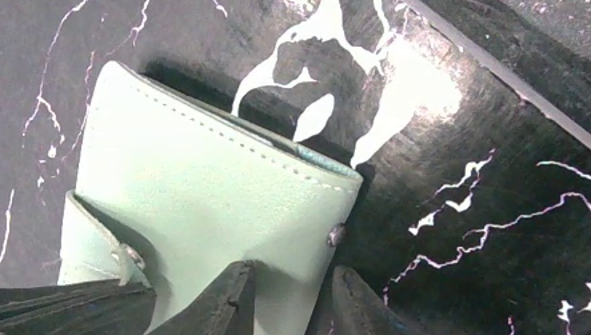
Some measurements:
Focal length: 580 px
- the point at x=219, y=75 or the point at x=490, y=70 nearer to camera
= point at x=490, y=70
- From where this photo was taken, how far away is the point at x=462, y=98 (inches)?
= 5.0
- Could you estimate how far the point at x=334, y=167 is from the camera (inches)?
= 5.6
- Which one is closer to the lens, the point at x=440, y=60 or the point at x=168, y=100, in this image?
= point at x=440, y=60
